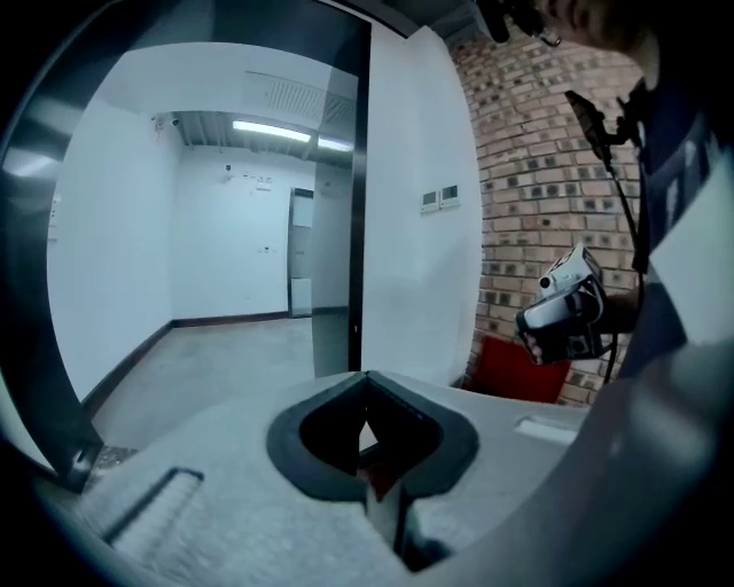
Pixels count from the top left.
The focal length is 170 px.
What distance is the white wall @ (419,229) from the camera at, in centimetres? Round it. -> 65
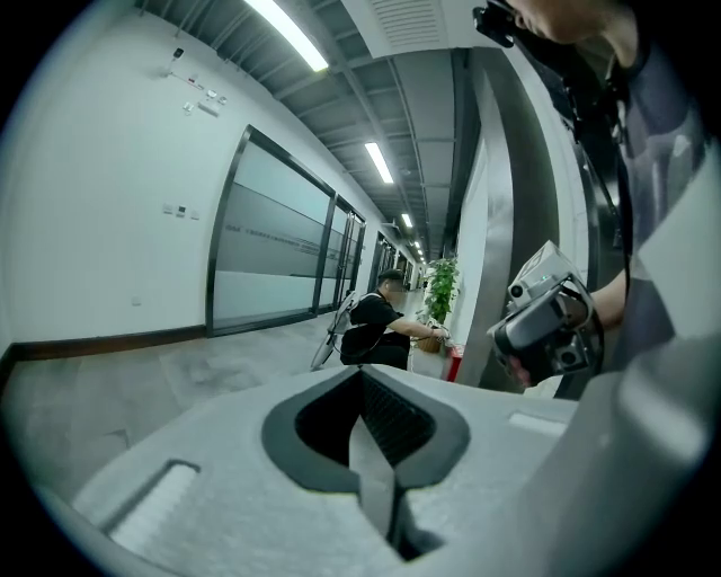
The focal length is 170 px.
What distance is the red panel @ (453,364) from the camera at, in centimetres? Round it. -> 104
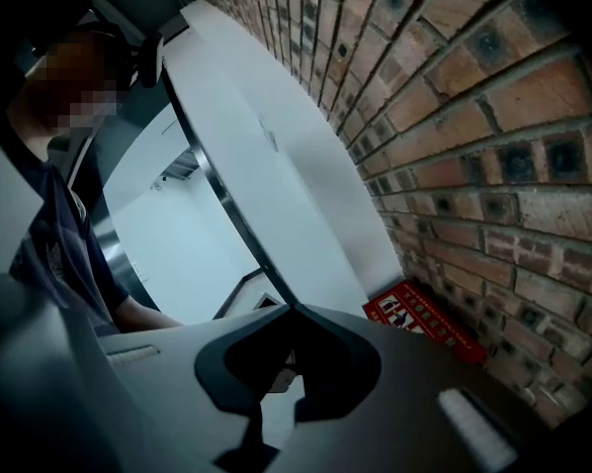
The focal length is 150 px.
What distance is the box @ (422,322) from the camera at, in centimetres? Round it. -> 31
